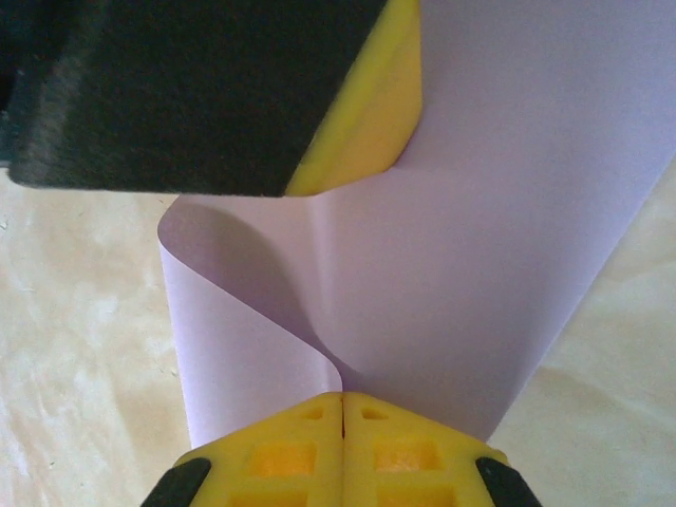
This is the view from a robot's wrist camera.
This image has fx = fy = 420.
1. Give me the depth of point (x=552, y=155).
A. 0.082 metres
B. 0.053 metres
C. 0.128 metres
A
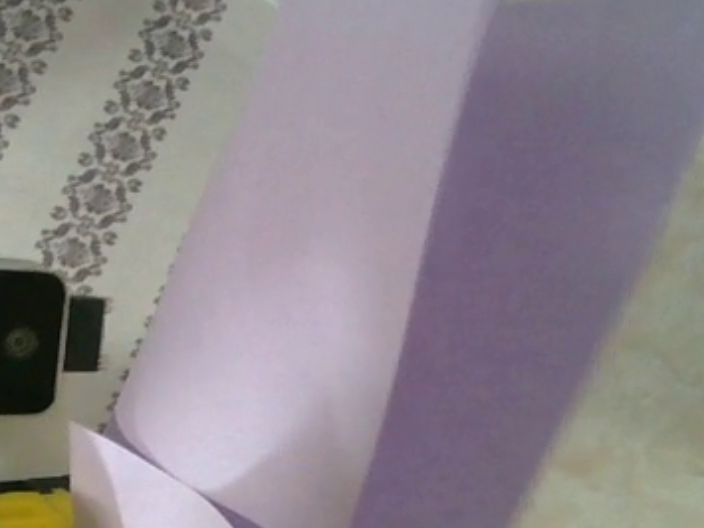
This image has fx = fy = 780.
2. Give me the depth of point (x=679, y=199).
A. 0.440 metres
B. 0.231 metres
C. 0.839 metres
A
